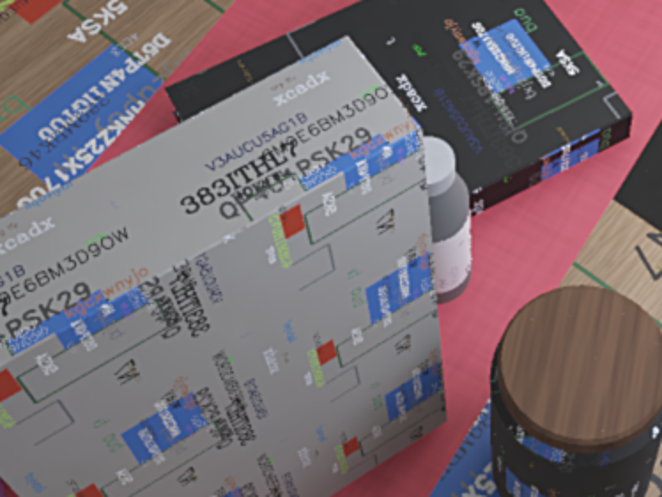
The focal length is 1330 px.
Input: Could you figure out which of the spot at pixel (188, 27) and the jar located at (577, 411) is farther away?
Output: spot at pixel (188, 27)
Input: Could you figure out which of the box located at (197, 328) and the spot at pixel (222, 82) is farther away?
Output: spot at pixel (222, 82)
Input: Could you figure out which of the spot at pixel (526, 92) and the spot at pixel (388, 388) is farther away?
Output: spot at pixel (526, 92)
